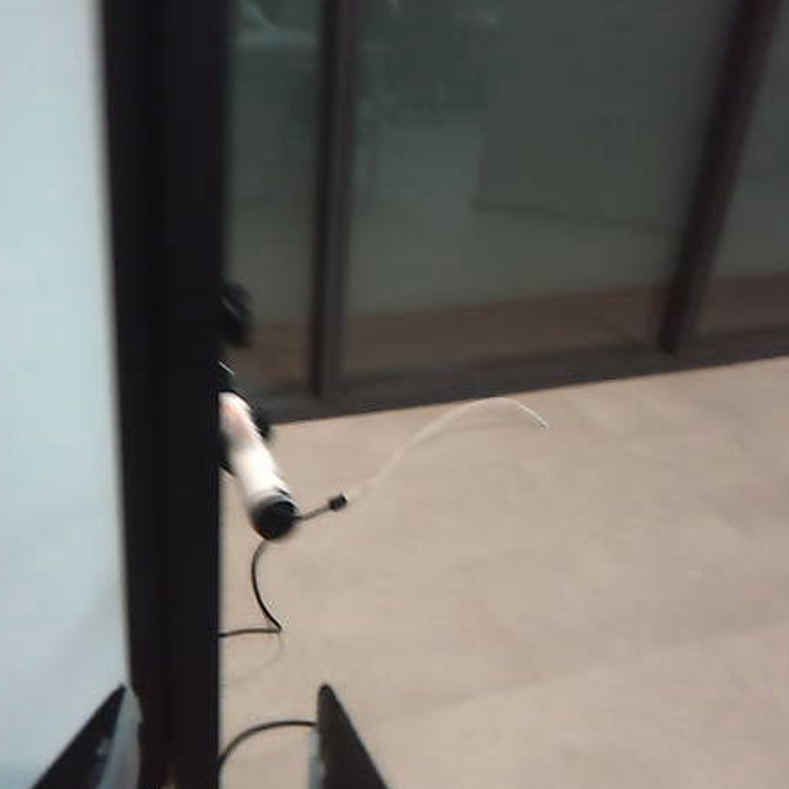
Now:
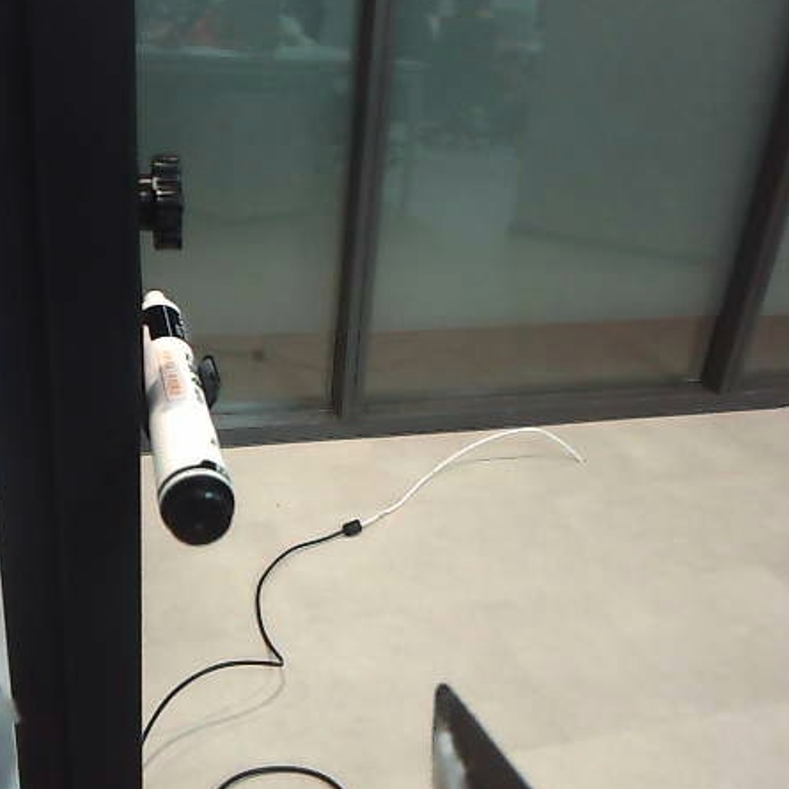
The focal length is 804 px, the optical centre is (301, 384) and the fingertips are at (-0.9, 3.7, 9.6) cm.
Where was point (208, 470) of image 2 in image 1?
[277, 493]
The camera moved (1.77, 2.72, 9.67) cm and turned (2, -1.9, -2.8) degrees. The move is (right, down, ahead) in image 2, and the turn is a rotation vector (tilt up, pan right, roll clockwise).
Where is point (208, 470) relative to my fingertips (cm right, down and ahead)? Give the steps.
In image 1: (277, 493)
Lens distortion: small
With the camera's turn undone = (277, 493) rotated by (-2, 1.9, 2.8) degrees = (298, 521)
Shift in x = 298 − 208 = 90 px
Pixels from centre = 298 − 301 = -3 px
Depth = (focal length × move right − pixels from centre × move ahead) / shift = (804 × 1.77 − (-3) × 9.67) / 90 = (1423.08 − (-29.01)) / 90 = 1452.09 / 90 = 16.1 cm
Right of the camera = (x − centre x) × depth / focal length = (208 − 301) × 16.1 / 804 = -1.9 cm
Down from the camera = (y − centre y) × depth / focal length = (470 − 384) × 16.1 / 804 = 1.7 cm
From the fingertips = (right, down, depth) − fingertips = (-1.9, 1.7, 16.1) − (-0.9, 3.7, 9.6) = (-1.0, -2.0, 6.5) cm
Between the fingers? no
